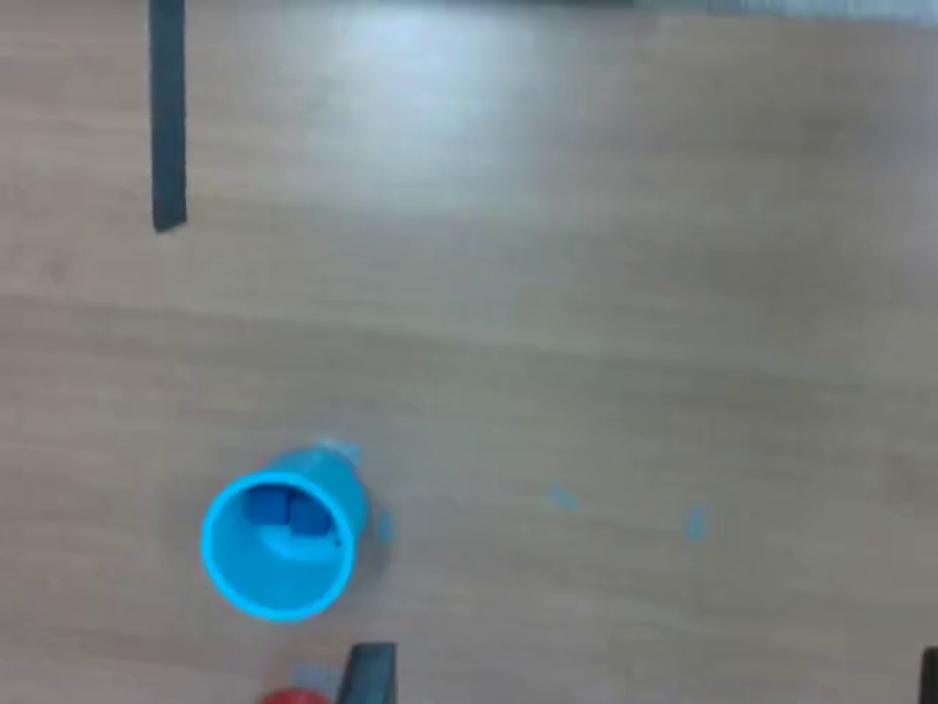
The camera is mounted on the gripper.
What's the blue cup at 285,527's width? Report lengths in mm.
106 mm.
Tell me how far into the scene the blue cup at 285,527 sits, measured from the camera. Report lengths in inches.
25.3 in.
